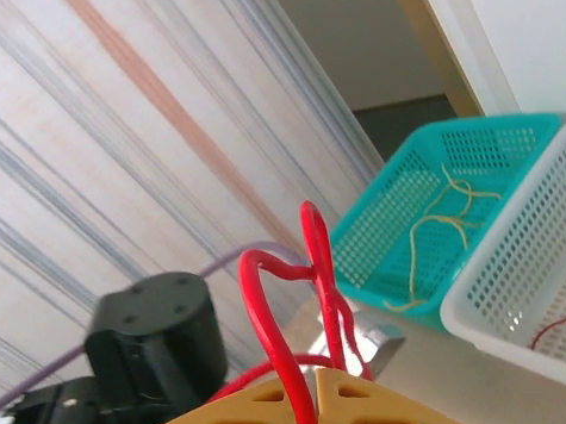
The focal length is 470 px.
depth from camera for point (49, 292)
(Unit: inches) Number only. 26.9
Estimate the distance between the camera and point (564, 298). (Unit: inches) Number only. 20.3
Depth estimate for point (422, 201), please. (Unit: inches) Number only. 31.6
Need the closer of point (453, 241) and point (317, 137) to the camera. point (453, 241)
camera distance: point (400, 123) less than point (196, 95)? No.
